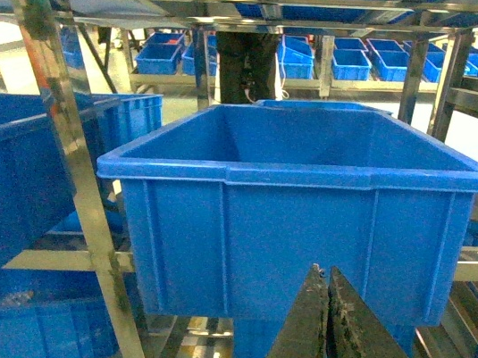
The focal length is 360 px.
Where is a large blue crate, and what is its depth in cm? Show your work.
Position in the image: (242, 193)
Edges: (126, 207), (467, 219)
Apparent size = √((467 − 126)² + (219 − 207)²) = 341 px
Actual size ≈ 30.3 cm
Distance = focal length × actual size ÷ apparent size = 360 × 30.3 ÷ 341 = 32.0 cm
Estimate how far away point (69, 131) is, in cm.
41.4
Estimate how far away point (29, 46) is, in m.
0.371
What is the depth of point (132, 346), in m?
0.614
